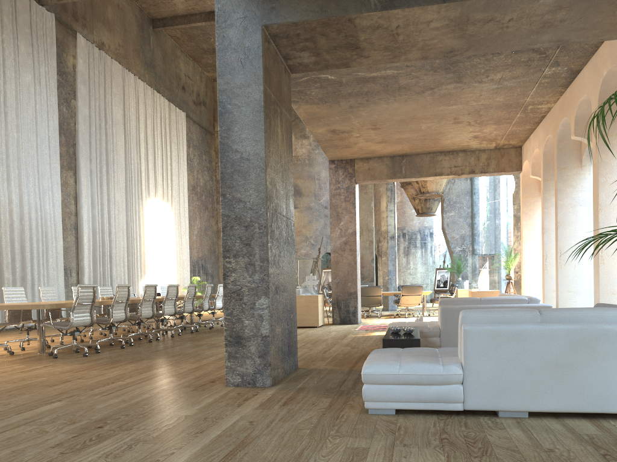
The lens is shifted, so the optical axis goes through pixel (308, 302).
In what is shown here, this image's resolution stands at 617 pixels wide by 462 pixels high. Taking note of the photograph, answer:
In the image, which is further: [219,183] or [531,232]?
[219,183]

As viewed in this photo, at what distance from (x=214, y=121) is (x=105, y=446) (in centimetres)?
2636

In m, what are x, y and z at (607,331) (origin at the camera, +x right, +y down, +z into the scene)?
(1.92, 0.18, 3.40)

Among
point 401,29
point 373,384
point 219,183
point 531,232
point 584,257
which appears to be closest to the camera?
point 373,384

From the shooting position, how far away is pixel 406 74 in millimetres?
7404

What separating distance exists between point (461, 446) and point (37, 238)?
1383cm

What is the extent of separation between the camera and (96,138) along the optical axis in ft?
54.5

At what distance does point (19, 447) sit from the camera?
123 inches

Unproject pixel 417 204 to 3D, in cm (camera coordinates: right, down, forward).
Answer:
(429, -388, 2090)

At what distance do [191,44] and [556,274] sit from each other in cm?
1998

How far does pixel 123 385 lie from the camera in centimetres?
511

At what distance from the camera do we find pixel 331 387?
4.77 meters

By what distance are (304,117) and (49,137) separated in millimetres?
8930

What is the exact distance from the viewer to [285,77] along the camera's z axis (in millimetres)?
5605

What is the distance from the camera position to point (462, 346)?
11.8 ft

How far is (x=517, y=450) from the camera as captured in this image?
284 cm

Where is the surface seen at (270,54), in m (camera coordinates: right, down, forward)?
(-0.36, -2.35, 5.01)

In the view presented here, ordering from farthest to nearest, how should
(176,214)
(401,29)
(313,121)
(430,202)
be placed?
(176,214) → (430,202) → (313,121) → (401,29)

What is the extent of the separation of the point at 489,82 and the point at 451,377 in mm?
5881

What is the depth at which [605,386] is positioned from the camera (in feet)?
11.2

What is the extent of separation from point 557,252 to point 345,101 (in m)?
4.30

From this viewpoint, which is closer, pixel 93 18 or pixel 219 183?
pixel 93 18

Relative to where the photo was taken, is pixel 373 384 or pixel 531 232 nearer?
pixel 373 384
